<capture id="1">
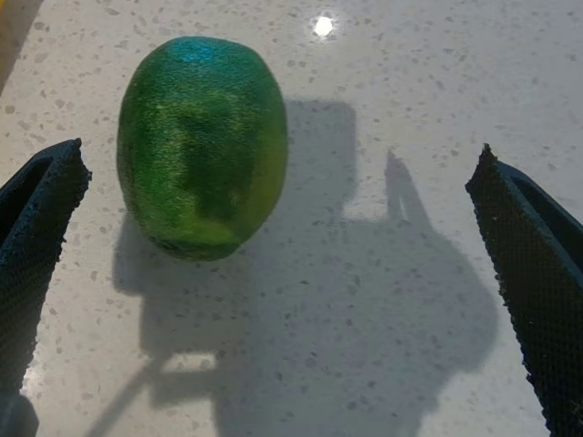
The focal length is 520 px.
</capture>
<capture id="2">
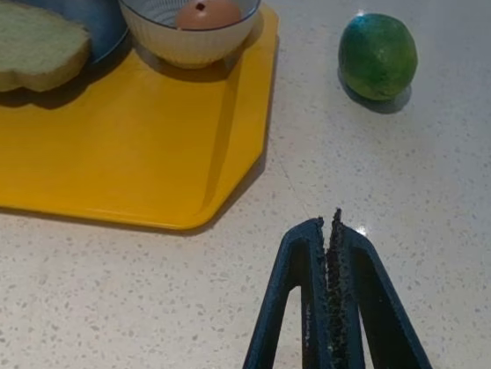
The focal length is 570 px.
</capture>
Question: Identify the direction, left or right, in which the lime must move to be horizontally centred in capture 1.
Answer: right

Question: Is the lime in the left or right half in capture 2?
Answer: right

